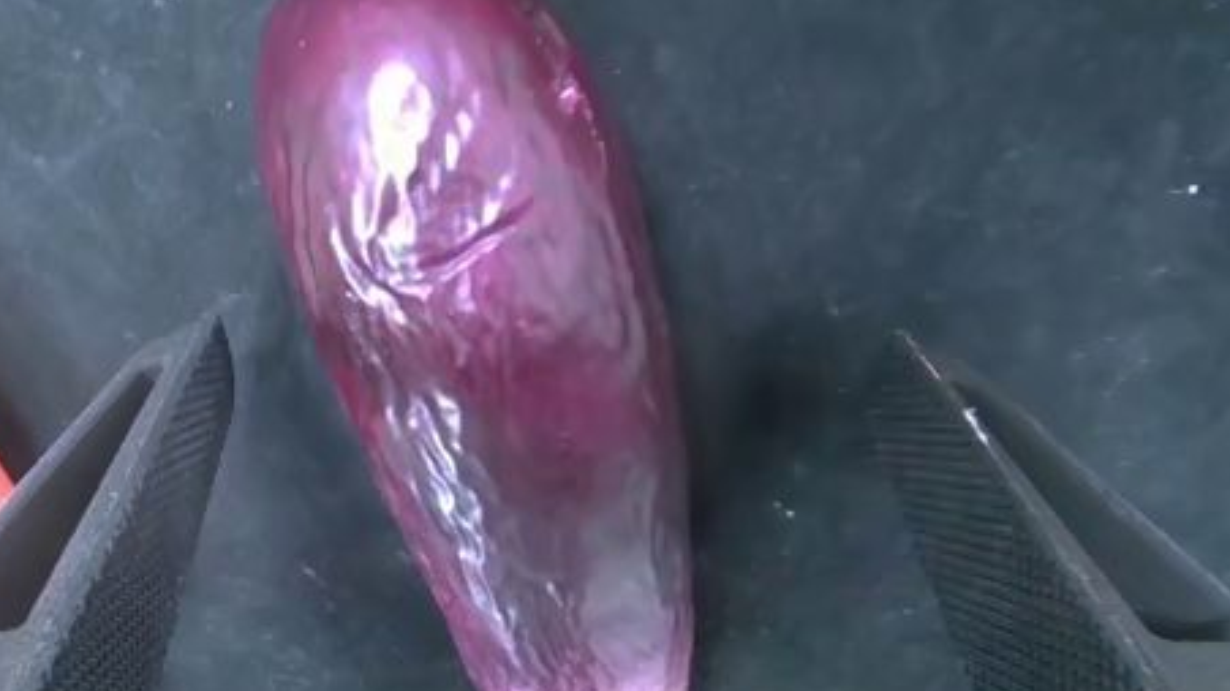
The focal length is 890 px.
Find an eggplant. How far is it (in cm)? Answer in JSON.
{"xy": [439, 145], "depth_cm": 9.0}
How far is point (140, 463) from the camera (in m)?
0.096
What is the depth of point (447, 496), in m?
0.109
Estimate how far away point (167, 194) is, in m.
0.127
